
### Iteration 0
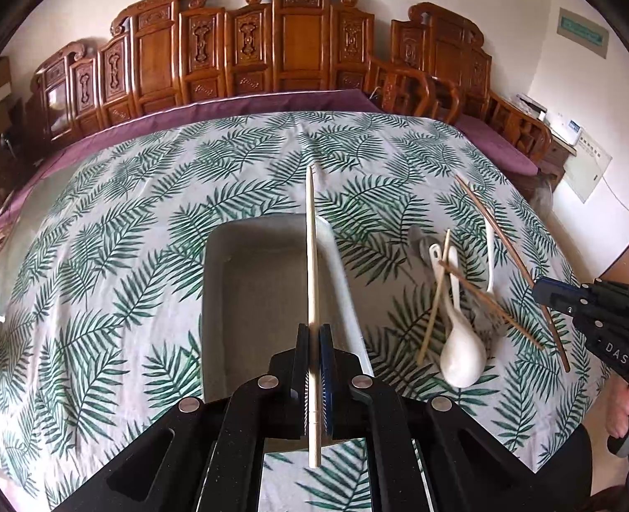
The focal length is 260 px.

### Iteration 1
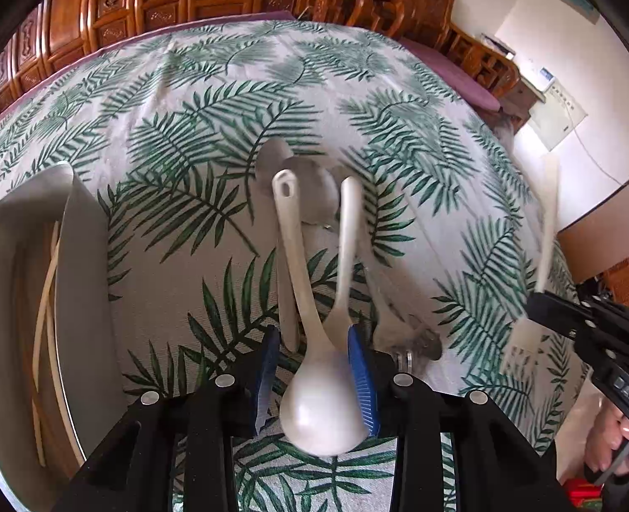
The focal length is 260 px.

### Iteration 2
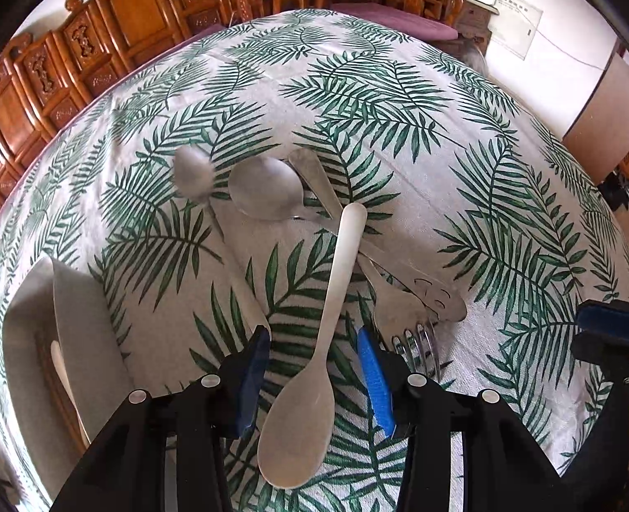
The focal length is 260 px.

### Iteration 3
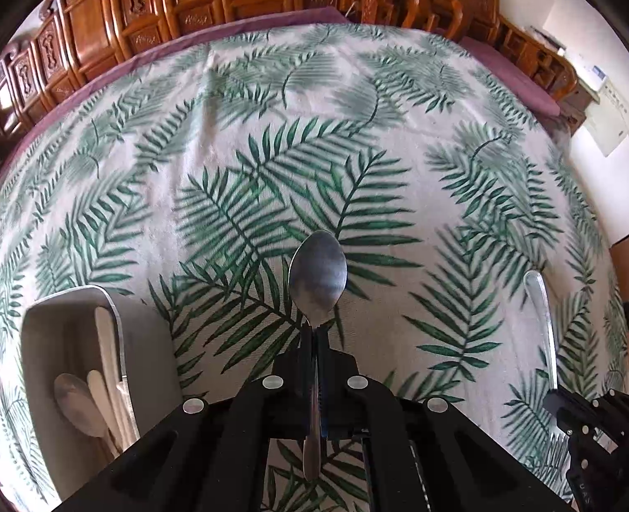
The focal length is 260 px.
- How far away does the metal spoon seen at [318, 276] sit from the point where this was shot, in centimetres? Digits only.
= 13.4
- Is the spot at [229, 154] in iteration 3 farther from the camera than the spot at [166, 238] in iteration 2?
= yes
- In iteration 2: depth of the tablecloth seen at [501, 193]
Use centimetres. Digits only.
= 16.1
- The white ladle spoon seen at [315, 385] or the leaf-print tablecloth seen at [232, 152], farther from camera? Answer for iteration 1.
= leaf-print tablecloth
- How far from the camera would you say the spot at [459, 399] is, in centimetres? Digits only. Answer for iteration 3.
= 12.6
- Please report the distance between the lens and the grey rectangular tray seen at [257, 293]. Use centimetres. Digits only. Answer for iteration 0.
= 25.8
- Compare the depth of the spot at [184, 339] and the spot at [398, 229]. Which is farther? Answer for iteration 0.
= spot at [398, 229]
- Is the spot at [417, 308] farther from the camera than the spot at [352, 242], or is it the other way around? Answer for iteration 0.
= spot at [352, 242]
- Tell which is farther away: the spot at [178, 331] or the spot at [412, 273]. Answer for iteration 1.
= spot at [412, 273]
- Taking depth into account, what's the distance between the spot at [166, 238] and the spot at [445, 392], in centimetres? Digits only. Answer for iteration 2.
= 18.0
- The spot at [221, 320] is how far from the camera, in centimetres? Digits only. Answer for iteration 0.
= 23.4
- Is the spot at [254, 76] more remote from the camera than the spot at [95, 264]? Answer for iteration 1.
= yes
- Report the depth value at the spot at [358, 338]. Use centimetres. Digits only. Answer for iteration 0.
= 18.6
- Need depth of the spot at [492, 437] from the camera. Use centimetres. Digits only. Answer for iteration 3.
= 11.3
